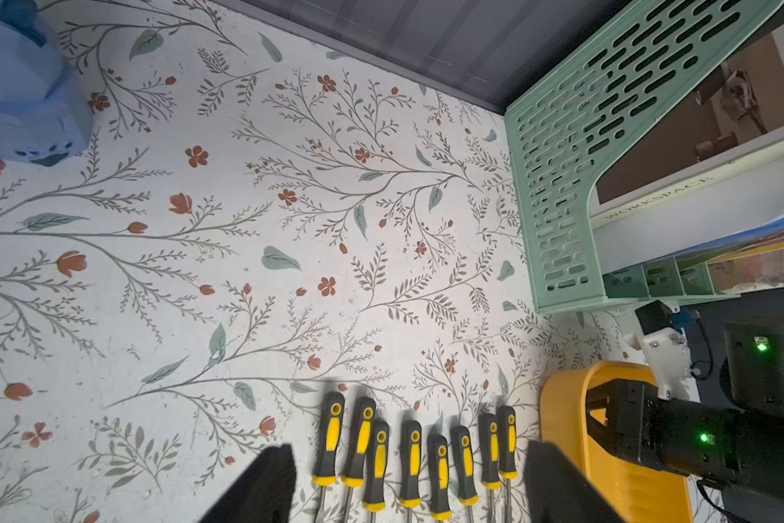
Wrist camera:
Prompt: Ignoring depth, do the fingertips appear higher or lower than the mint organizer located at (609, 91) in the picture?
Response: lower

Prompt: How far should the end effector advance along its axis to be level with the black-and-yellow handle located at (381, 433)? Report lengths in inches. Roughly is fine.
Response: 6 inches

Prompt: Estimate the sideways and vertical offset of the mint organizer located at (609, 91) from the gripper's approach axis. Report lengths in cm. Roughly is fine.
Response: right 20 centimetres and up 6 centimetres

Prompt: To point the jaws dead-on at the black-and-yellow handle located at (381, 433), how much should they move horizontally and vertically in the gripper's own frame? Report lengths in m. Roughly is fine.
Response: left 0.02 metres and down 0.17 metres

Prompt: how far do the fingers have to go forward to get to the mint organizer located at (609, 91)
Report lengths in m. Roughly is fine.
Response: 0.33 metres

